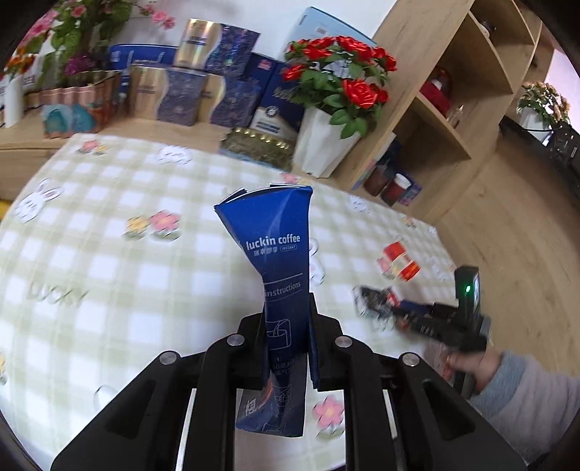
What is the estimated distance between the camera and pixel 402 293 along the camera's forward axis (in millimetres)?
399

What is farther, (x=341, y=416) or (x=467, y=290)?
(x=467, y=290)

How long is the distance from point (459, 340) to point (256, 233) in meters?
0.31

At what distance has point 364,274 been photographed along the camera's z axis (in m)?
0.38

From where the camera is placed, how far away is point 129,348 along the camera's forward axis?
0.508ft

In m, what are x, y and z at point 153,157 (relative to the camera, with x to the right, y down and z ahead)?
(-0.258, -0.158, 0.348)

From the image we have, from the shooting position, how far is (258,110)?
653mm

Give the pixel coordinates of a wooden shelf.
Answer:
(483, 115)

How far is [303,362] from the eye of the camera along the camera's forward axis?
0.09 m

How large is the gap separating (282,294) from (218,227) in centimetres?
25.2

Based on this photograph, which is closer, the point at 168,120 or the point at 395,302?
the point at 395,302

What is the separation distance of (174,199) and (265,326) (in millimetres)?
290

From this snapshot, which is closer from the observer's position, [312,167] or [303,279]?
[303,279]

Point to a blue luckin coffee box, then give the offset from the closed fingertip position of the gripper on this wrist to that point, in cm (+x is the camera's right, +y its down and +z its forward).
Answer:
(272, 247), offset (-0.5, -3.3, -5.4)

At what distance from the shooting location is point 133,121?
1.514 feet

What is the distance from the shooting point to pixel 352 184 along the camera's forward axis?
2.044 feet

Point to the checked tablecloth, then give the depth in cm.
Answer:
[109, 225], 22.4 cm

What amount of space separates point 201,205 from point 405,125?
0.96m

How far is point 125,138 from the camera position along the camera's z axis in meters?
0.35

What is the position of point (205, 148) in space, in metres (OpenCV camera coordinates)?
(-0.206, -0.229, 0.495)
